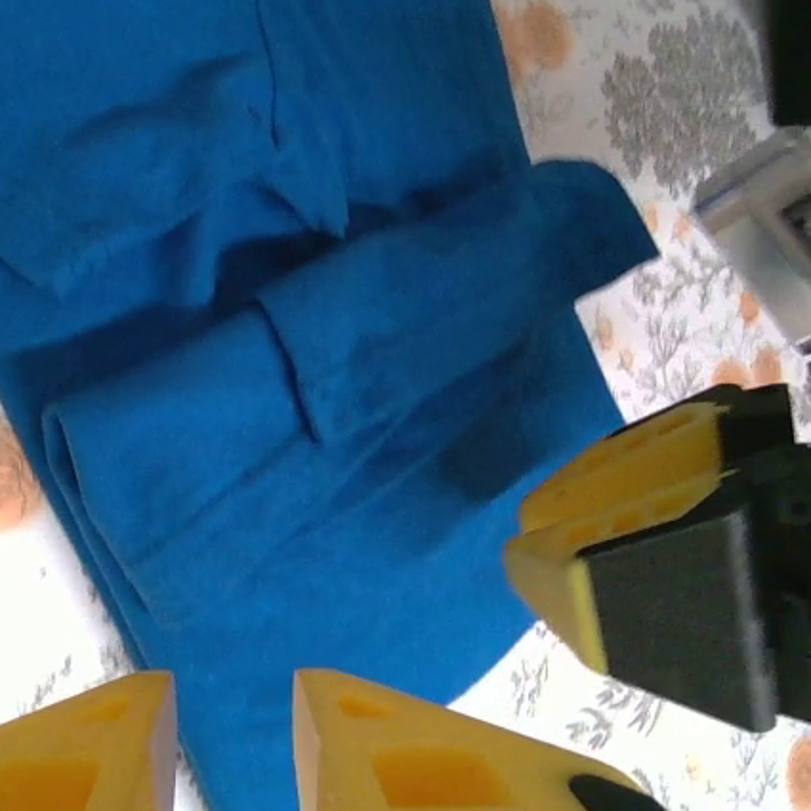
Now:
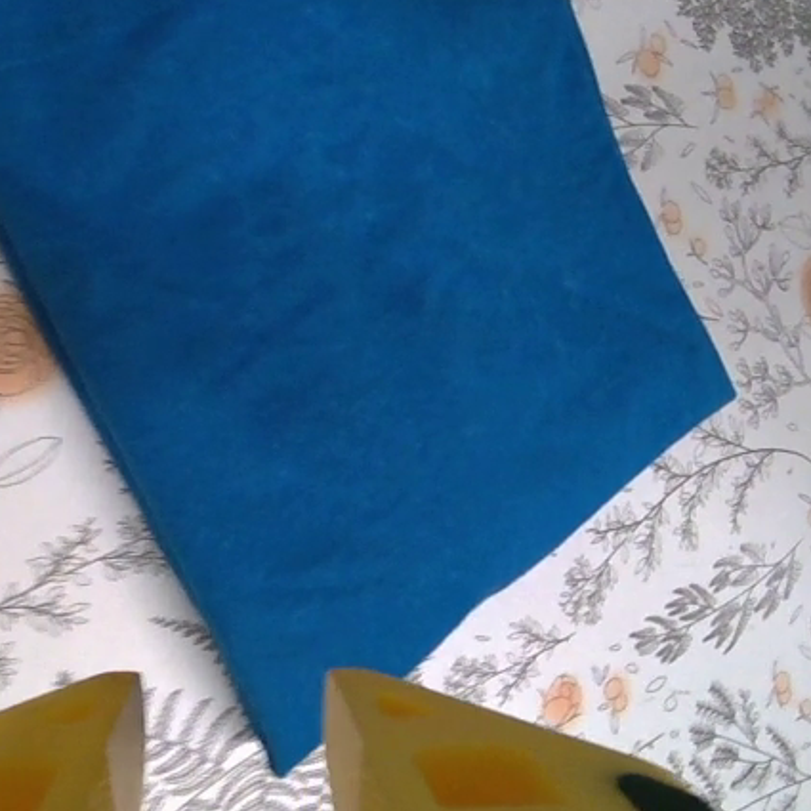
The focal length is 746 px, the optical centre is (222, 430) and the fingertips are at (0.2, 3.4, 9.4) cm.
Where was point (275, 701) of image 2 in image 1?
out of view
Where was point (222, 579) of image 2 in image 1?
[206, 713]
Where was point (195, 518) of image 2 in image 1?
[184, 654]
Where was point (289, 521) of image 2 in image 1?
[268, 651]
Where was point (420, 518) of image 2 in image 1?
[390, 643]
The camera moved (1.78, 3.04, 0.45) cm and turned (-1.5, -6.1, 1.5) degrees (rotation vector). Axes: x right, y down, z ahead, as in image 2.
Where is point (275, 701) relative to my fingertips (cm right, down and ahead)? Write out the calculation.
In image 1: out of view, so can't triangulate
Depth by eye ≈ 20.2 cm
Right of the camera = (x - centre x) * depth / focal length = (275 - 222) * 20.2 / 746 = 1.4 cm
Down from the camera = (y - centre y) * depth / focal length = (701 - 430) * 20.2 / 746 = 7.3 cm
From the fingertips = (right, down, depth) - fingertips = (1.4, 7.3, 20.2) - (0.2, 3.4, 9.4) = (1.2, 3.9, 10.8) cm
Between the fingers? no
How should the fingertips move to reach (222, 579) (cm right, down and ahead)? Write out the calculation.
In image 1: (206, 713)
Lens distortion: small
Corrected for the turn = (206, 713) rotated by (1.5, 6.1, -1.5) degrees = (292, 691)
Parallax in y = 691 - 579 = 112 px
Pixels from centre = 691 - 430 = 261 px
Depth = (focal length * move down - pixels from centre * move ahead) / parallax = (746 * 3.04 - 261 * 0.45) / 112 = (2267.84 - 117.45) / 112 = 2150.39 / 112 = 19.2 cm
Right of the camera = (x - centre x) * depth / focal length = (222 - 222) * 19.2 / 746 = 0.0 cm
Down from the camera = (y - centre y) * depth / focal length = (579 - 430) * 19.2 / 746 = 3.8 cm
From the fingertips = (right, down, depth) - fingertips = (0.0, 3.8, 19.2) - (0.2, 3.4, 9.4) = (-0.2, 0.4, 9.8) cm
Between the fingers? no
